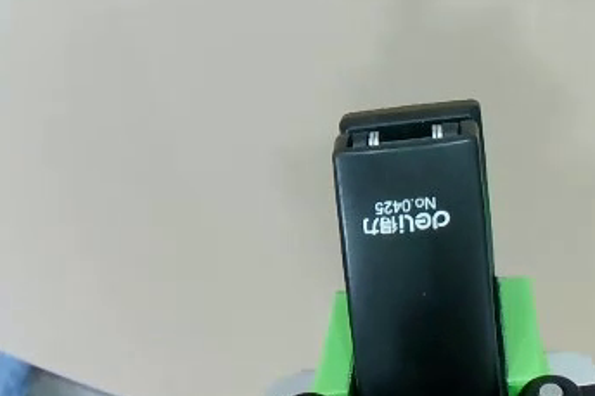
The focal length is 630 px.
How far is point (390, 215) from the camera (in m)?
0.11
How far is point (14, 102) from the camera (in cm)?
36.9
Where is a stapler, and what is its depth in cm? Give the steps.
Location: (417, 334)
Edge pixels: (350, 329), (499, 319)
Apparent size = sqrt((499 - 350)^2 + (329 - 319)^2) = 149 px
Real size ≈ 2.7 cm
Depth = focal length * real size / apparent size = 630 * 2.7 / 149 = 11.4 cm
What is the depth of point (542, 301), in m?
0.36
